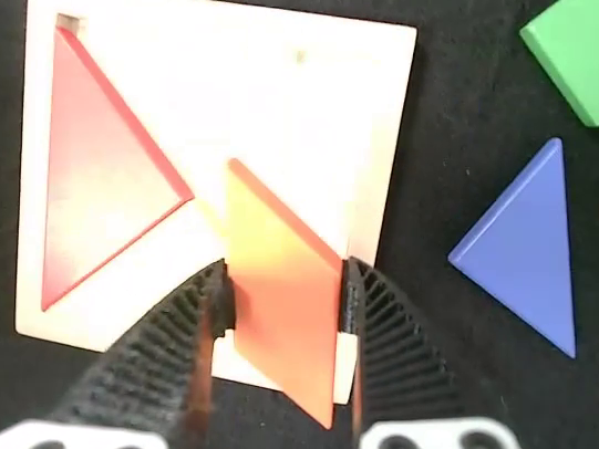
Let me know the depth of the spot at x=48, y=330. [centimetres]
18cm
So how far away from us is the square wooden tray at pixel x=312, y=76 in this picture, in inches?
6in
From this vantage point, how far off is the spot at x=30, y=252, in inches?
7in
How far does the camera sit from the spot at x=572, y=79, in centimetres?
14cm
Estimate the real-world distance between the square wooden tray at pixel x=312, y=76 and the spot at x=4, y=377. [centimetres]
16cm
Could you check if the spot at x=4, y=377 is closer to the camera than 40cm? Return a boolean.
true
